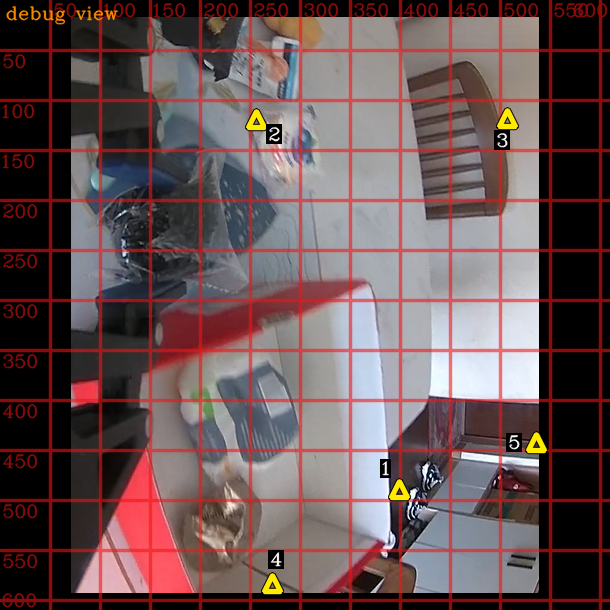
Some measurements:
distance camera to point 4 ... 0.343 meters
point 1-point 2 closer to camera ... point 2
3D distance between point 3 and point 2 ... 1.031 meters
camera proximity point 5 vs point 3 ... point 3
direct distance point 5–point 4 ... 3.057 meters
